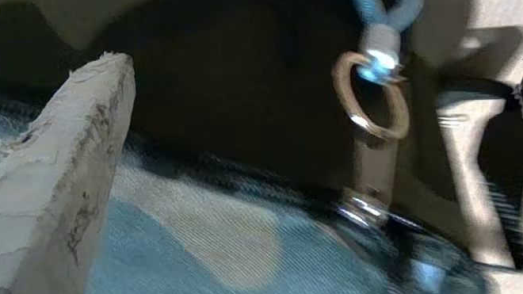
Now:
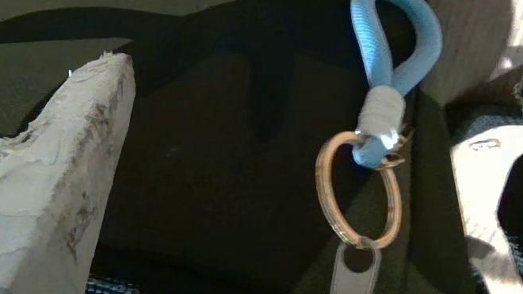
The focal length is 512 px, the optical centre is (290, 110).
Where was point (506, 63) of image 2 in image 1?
[474, 43]
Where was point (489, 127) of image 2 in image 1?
[459, 102]
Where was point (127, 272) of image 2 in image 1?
[198, 159]
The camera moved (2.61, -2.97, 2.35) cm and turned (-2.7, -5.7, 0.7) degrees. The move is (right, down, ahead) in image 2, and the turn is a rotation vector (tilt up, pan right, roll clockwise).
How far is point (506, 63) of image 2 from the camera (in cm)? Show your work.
In image 1: (474, 43)
Lens distortion: small
Without the rotation = (474, 43) rotated by (2.7, 5.7, -0.7) degrees = (535, 12)
Disparity in y = 12 - 63 = -51 px
Pixels from centre = 12 - 110 = -98 px
Depth = (focal length * move down - pixels from centre * move ahead) / disparity = (512 * (-2.97) - (-98) * 2.35) / (-51) = (-1520.64 - (-230.3)) / (-51) = -1290.34 / (-51) = 25.3 cm
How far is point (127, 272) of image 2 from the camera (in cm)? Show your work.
In image 1: (198, 159)
Lens distortion: small
Without the rotation = (198, 159) rotated by (2.7, 5.7, -0.7) degrees = (251, 135)
Disparity in y = 135 - 272 = -137 px
Pixels from centre = 135 - 110 = 25 px
Depth = (focal length * move down - pixels from centre * move ahead) / disparity = (512 * (-2.97) - 25 * 2.35) / (-137) = (-1520.64 - 58.75) / (-137) = -1579.39 / (-137) = 11.5 cm
